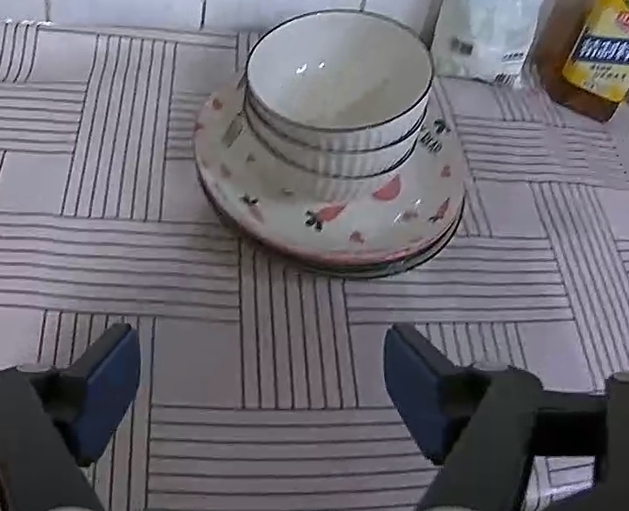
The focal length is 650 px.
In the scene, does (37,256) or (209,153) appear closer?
(37,256)

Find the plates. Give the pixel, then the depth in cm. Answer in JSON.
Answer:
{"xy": [330, 219], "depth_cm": 42.3}

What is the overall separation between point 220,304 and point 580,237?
29.9cm

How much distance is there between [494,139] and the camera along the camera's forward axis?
0.560m

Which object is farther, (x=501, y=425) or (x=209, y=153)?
(x=209, y=153)

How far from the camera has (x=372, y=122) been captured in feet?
1.250

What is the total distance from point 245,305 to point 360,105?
14.1 cm

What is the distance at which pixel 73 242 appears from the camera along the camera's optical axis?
0.390 m

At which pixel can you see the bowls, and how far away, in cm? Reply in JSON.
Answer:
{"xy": [337, 101], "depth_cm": 39.1}

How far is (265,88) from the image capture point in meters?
0.384

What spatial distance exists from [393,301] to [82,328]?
0.195 metres

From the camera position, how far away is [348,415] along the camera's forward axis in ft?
1.168

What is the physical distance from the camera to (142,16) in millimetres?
560

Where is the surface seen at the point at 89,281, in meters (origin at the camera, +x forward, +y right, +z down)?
(0.373, -0.135, 0.017)

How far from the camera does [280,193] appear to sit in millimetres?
429

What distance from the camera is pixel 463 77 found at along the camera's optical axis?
609mm

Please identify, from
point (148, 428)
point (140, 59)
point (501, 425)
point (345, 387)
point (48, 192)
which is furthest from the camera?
point (140, 59)

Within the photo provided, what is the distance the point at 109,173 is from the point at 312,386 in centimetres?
20.8

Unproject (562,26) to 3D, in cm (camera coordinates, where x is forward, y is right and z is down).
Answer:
(62.3, 27.1, -23.7)
